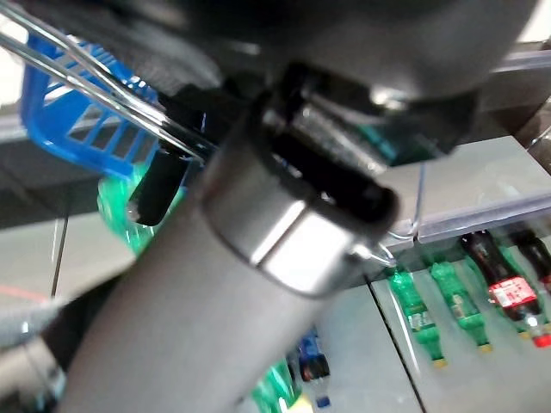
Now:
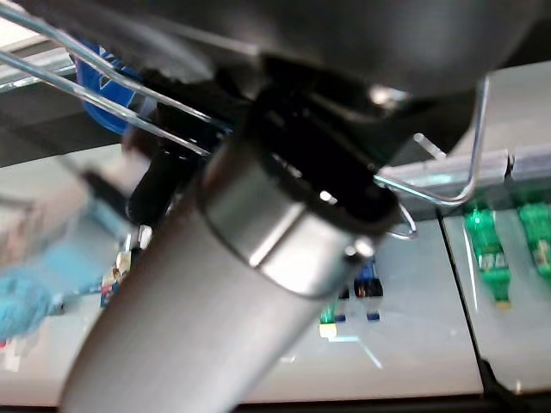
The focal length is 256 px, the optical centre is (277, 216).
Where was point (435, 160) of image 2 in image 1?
hidden
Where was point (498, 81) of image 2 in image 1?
hidden
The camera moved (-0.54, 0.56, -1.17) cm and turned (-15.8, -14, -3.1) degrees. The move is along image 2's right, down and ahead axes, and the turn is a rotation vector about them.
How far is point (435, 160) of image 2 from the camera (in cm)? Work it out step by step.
Same point in image 1: hidden, so can't triangulate
Depth by eye: about 42.0 cm
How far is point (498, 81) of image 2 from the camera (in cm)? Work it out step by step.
Same point in image 1: hidden, so can't triangulate
Depth by eye: about 64.0 cm
